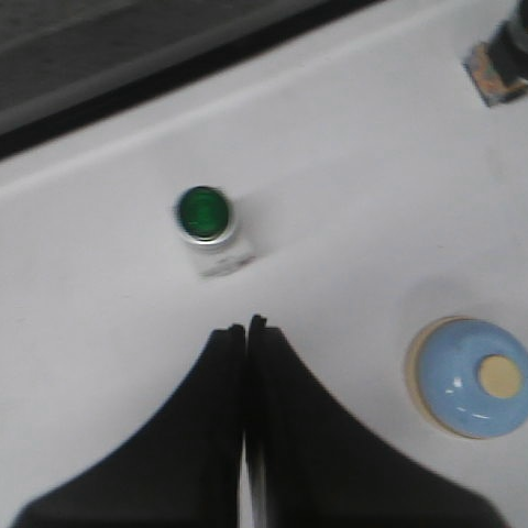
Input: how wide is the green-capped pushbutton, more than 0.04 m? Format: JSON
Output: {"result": false}
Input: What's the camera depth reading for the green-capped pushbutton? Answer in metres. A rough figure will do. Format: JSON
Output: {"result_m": 0.23}
